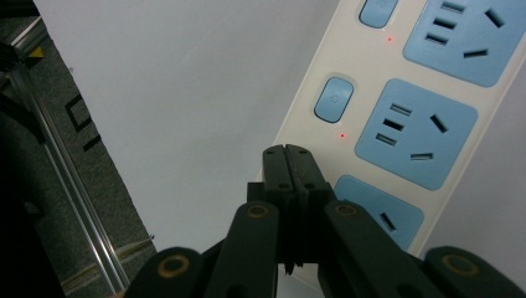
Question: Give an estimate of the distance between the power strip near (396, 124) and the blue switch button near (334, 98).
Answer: approx. 26 mm

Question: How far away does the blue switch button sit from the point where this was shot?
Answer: approx. 111 mm

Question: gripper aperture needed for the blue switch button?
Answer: approx. 11 mm

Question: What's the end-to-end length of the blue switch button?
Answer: approx. 18 mm

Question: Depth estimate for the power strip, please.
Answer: approx. 105 mm

